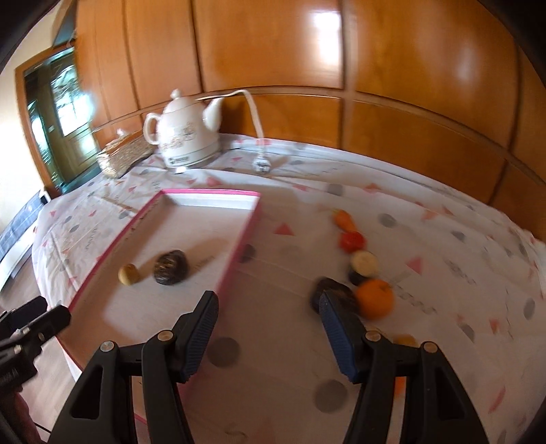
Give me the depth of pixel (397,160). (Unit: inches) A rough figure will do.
14

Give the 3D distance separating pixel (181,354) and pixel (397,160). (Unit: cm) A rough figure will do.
46

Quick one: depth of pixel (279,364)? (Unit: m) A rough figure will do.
0.16

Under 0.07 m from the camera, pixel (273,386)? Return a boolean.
false

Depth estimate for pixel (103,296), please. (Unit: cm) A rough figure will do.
21

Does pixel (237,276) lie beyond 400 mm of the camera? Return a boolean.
false

